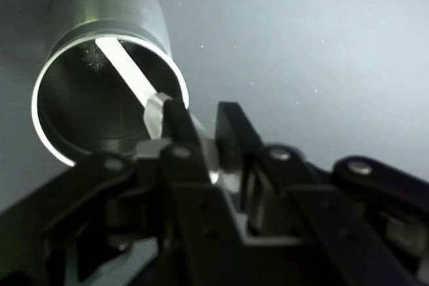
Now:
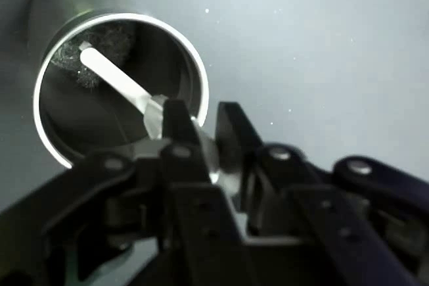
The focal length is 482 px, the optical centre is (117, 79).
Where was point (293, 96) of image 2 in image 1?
[321, 78]
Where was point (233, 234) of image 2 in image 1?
on the gripper
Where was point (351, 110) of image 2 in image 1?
[382, 93]
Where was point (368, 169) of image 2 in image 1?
on the gripper
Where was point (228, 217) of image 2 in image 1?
on the gripper
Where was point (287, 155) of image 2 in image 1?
on the gripper
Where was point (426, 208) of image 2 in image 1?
on the gripper
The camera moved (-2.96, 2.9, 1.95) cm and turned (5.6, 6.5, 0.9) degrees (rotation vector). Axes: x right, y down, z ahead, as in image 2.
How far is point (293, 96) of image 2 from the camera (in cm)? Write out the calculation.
Same point in image 1: (321, 78)
Lens distortion: small
Without the rotation = (321, 78) rotated by (-5.6, -6.5, -0.9) degrees = (260, 122)
Shift in x = 260 - 293 = -33 px
Pixels from centre = 260 - 117 = 143 px
Depth = (focal length * move right - pixels from centre * move ahead) / shift = (482 * (-2.96) - 143 * 1.95) / (-33) = (-1426.72 - 278.85) / (-33) = -1705.57 / (-33) = 51.7 cm
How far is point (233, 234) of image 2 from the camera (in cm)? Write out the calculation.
Same point in image 1: it moves with the camera, so can't triangulate
Depth by eye ≈ 8.9 cm
